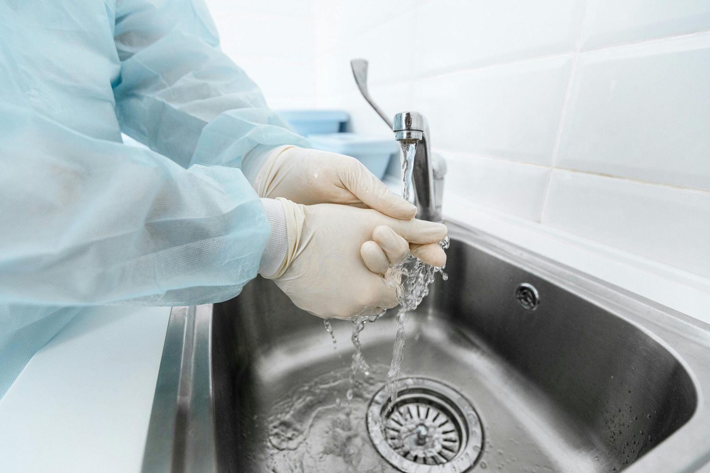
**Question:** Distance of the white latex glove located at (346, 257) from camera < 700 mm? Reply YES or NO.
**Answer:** YES

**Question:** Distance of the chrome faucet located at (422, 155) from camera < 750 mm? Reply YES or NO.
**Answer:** YES

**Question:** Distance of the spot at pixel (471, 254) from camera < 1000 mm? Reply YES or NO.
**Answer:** YES

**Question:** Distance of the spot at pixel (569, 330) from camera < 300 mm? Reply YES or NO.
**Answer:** NO

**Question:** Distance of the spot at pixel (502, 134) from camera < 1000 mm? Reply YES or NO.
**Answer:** YES

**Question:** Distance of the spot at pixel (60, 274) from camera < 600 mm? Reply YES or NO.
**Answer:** YES

